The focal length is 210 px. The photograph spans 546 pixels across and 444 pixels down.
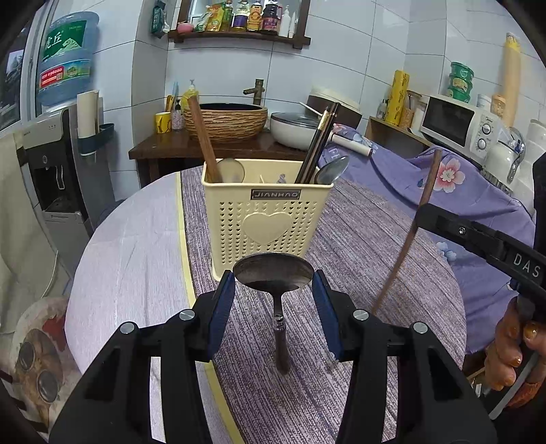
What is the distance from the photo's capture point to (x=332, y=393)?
0.566 ft

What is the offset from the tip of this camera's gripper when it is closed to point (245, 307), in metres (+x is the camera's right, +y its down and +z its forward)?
(-0.036, 0.080, 0.132)

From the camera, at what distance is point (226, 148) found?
2.524 feet

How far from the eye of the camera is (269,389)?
0.18 m

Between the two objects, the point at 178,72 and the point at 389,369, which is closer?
the point at 389,369

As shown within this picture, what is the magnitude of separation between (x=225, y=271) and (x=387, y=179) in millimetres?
839

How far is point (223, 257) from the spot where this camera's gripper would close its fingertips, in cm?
14.9

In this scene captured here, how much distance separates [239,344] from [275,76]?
48.93 inches

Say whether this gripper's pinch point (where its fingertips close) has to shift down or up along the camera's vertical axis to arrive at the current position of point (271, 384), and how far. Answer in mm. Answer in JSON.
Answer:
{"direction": "down", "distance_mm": 145}

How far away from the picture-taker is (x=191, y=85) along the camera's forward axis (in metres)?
0.92

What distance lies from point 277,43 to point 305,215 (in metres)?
1.17

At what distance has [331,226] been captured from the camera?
17.15 inches

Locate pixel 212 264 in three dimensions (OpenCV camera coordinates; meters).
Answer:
(-0.094, 0.066, 0.311)

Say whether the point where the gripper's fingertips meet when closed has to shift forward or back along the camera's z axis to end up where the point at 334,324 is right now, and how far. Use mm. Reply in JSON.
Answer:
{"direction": "back", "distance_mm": 53}

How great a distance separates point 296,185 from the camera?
0.22m

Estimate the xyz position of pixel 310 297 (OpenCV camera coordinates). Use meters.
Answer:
(0.053, 0.111, 0.287)

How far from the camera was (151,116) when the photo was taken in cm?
83.9

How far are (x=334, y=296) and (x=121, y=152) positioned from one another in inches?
40.57

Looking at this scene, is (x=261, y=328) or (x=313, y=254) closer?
(x=261, y=328)

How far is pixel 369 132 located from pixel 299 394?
57.92 inches

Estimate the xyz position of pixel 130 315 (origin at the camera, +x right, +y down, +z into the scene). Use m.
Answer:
(-0.190, 0.125, 0.211)

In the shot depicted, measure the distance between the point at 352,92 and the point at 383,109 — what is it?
23.7 centimetres

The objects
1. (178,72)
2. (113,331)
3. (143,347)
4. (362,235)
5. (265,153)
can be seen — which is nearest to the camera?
(143,347)

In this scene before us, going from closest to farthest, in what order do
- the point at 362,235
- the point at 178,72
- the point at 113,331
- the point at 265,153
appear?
the point at 113,331 → the point at 362,235 → the point at 265,153 → the point at 178,72

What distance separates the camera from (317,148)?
263mm

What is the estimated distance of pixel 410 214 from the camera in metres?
0.70

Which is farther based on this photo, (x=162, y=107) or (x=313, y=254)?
(x=162, y=107)
